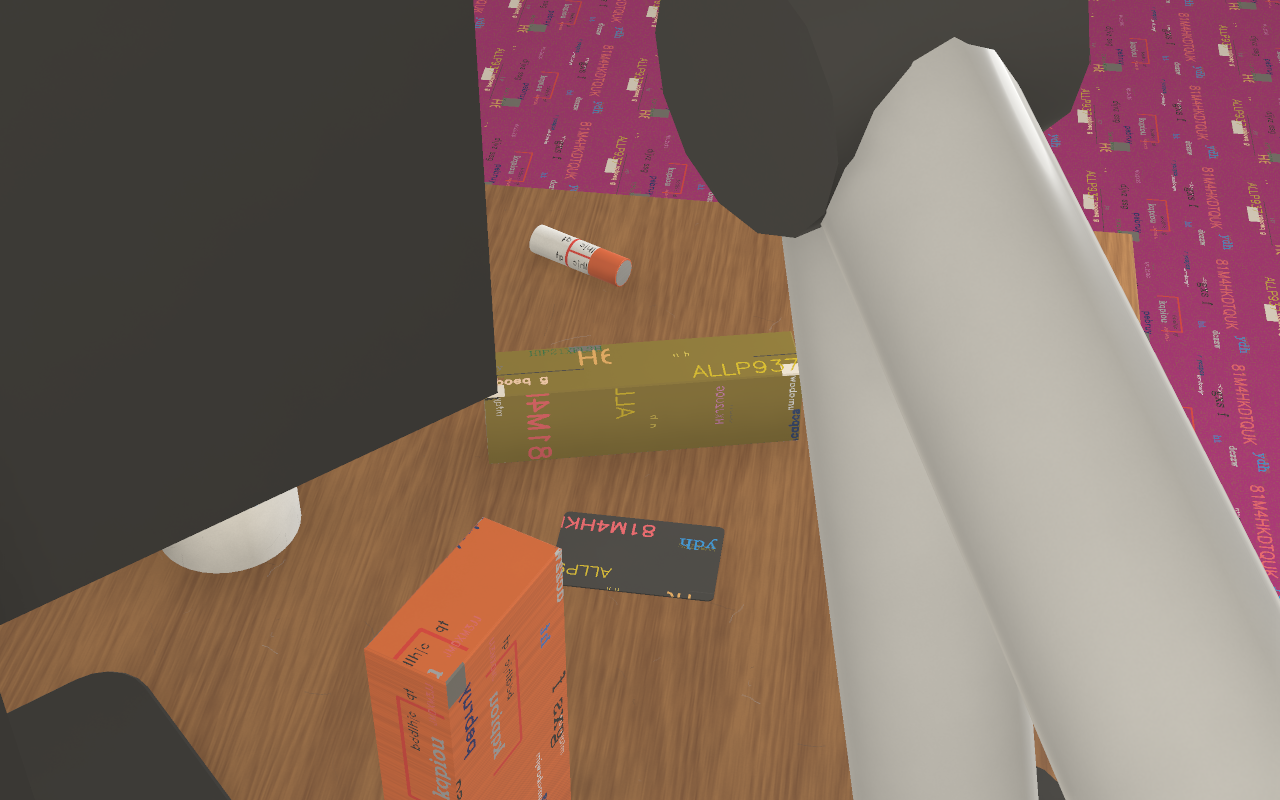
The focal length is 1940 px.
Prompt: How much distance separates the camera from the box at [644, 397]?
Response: 41.2 inches

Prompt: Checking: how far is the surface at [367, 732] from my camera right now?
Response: 36.3 inches

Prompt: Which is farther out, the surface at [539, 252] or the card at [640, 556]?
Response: the surface at [539, 252]

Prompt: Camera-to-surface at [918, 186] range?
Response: 19.2 inches

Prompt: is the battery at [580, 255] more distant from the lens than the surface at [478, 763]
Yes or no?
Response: yes

